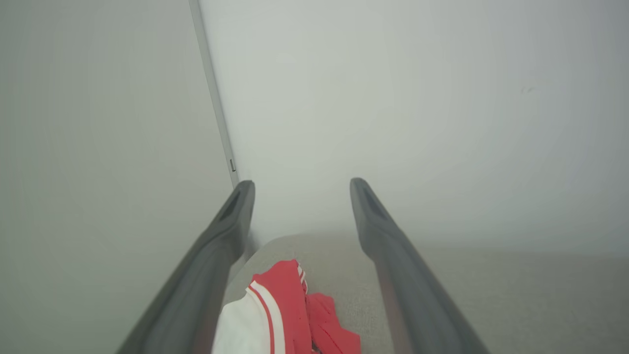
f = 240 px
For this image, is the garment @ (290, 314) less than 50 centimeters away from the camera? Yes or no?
Yes
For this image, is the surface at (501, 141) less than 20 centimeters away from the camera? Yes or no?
No
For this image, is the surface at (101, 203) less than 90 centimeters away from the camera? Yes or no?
Yes
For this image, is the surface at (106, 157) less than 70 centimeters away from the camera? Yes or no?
Yes
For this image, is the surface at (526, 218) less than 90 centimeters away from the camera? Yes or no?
Yes
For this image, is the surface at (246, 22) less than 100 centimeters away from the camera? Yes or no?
Yes
